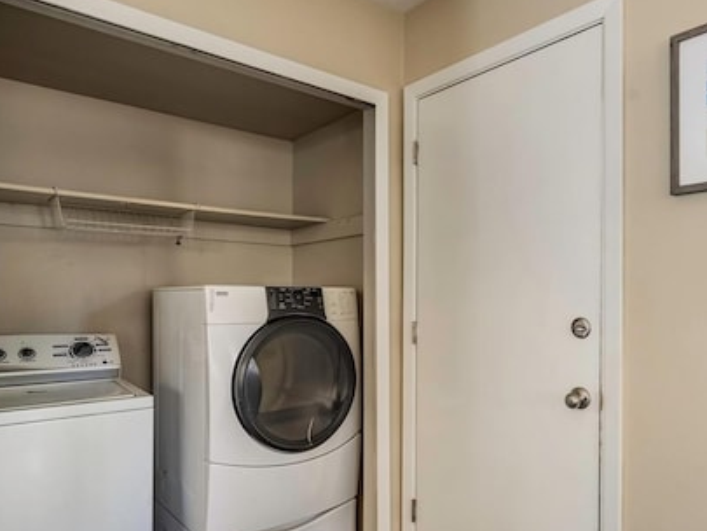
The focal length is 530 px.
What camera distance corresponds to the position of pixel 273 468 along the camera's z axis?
2.03 meters

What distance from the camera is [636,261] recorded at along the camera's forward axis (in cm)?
139

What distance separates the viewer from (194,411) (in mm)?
2016

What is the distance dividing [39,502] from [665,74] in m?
2.13

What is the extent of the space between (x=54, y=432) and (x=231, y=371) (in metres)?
0.55

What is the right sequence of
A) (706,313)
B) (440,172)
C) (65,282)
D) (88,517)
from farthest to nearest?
(65,282) → (440,172) → (88,517) → (706,313)

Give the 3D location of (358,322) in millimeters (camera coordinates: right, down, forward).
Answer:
(31, 256, 2338)

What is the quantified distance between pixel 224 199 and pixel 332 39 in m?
1.20

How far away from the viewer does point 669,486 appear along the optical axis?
1290 mm

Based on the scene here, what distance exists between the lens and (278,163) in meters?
3.19

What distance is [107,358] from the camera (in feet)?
7.34

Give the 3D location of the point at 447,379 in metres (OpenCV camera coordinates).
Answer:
(0.36, 0.44, 1.95)

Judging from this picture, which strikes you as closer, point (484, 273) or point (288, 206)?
point (484, 273)

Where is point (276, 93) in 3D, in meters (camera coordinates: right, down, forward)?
(-0.33, -0.76, 2.50)

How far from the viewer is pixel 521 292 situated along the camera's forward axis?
1.68 metres

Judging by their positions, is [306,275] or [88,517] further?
[306,275]

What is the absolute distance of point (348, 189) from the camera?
273 cm

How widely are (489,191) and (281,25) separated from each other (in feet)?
3.08

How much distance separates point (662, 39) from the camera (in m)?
1.37

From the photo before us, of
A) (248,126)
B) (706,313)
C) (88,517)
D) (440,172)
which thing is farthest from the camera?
(248,126)

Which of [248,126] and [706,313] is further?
[248,126]

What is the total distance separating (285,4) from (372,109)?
0.48 m

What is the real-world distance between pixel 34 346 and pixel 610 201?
212cm
